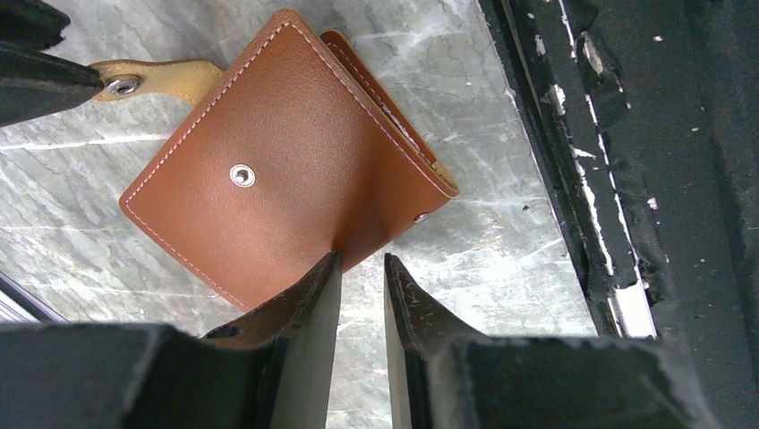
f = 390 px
**Counting pixel columns from the left edge, does the round metal snap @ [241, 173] come before the middle column? Format: JSON**
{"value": "yes"}

**Would shoving the round metal snap leftward bring it closer to the middle of the picture? Format: JSON**
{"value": "no"}

